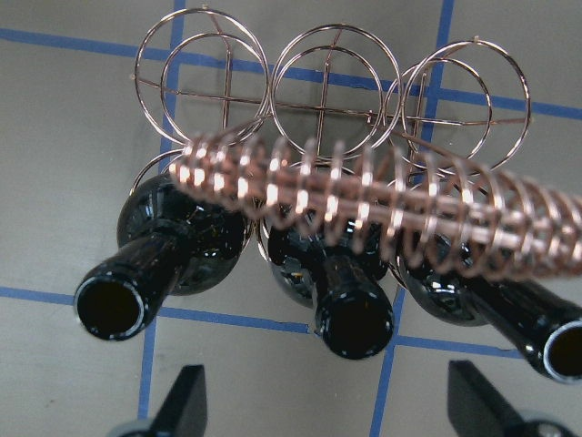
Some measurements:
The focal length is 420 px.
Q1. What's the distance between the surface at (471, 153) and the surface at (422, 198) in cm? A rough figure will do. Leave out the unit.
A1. 26

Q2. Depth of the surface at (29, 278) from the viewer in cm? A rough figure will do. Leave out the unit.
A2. 40

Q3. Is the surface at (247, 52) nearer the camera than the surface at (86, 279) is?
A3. no

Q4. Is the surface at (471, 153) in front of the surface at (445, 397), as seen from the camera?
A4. yes

